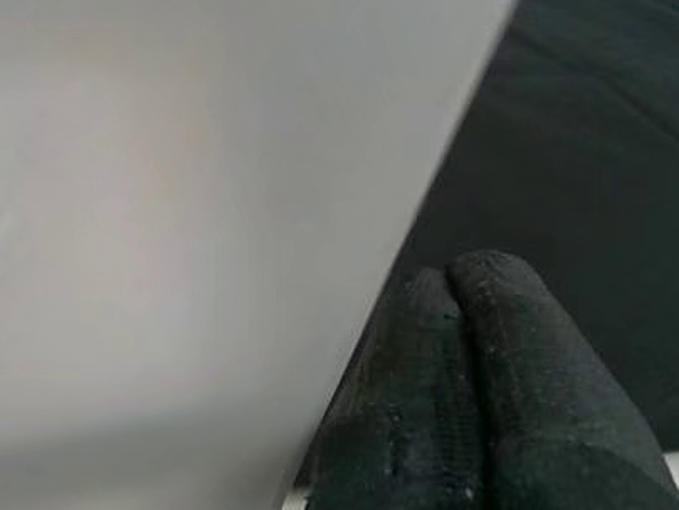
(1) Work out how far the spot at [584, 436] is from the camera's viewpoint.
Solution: 2.4 inches.
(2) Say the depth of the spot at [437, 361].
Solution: 2.7 inches.
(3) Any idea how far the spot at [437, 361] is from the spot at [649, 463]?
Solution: 0.9 inches.
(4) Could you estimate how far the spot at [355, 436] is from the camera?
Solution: 2.5 inches.
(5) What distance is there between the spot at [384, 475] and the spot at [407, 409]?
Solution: 0.3 inches.
